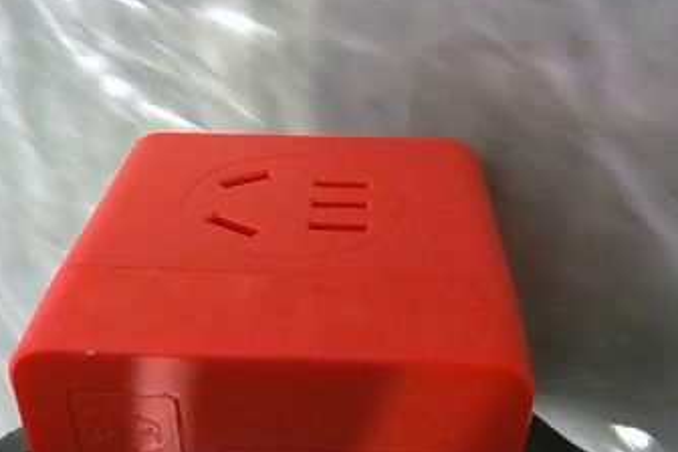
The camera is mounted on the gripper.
Is the red cube plug at (279, 400) less than 90mm from where the fingers end? True or false? -> true
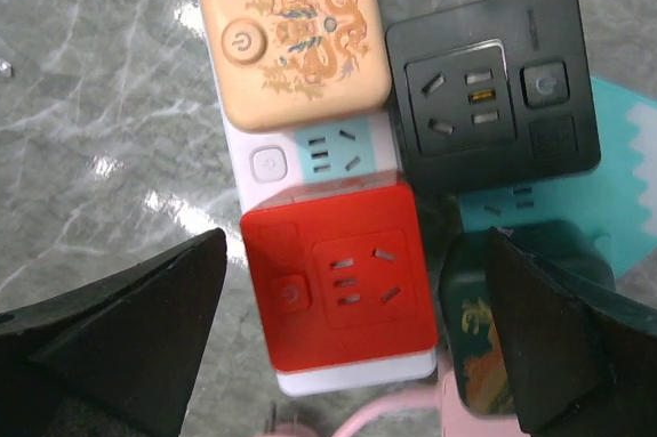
Is the peach cube at (294, 27) less than 45mm from where the fingers end? True or false? -> false
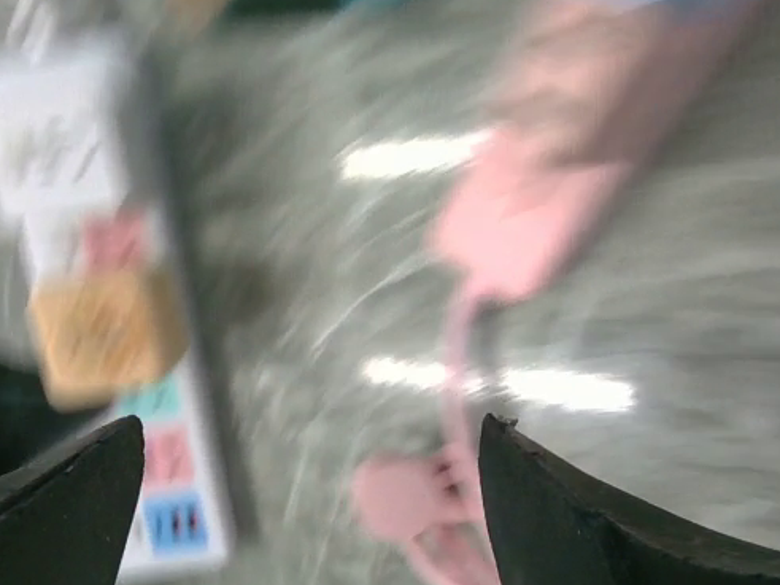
Is the tan cube at (104, 334) less than 360mm from where the fingers end? True or false? -> true
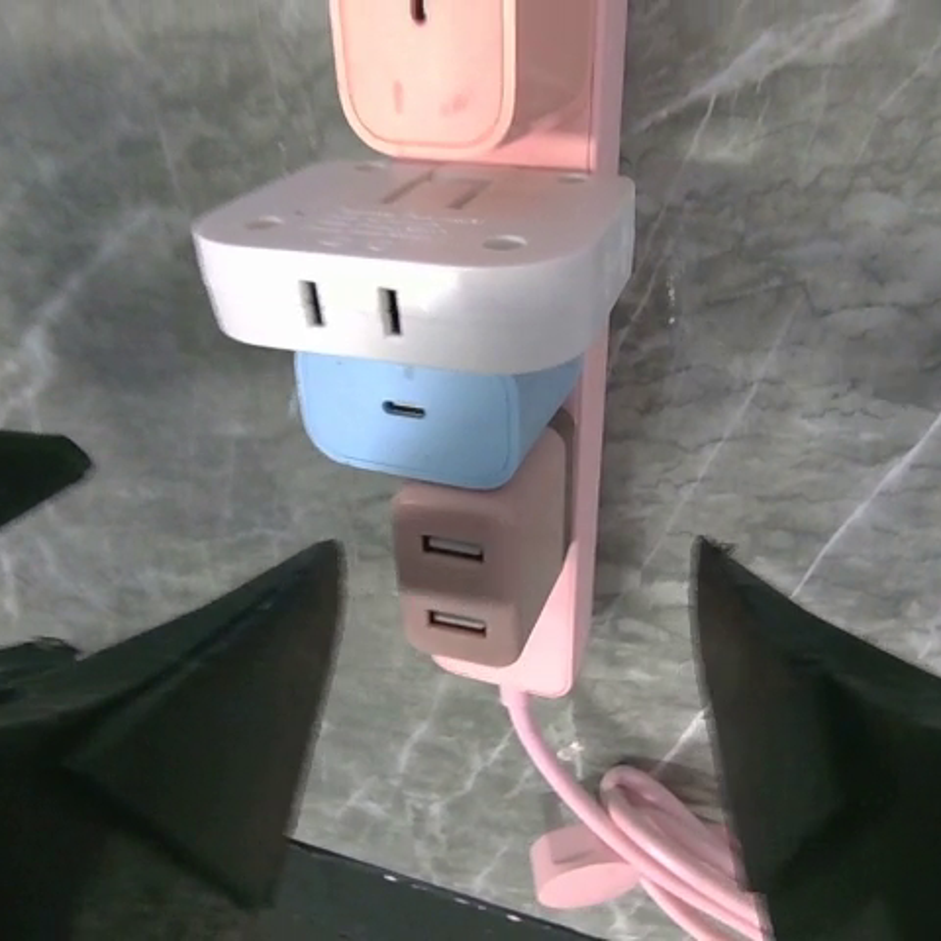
Is the coral plug at (424, 69) less than 40mm from where the fingers end? True or false? -> false
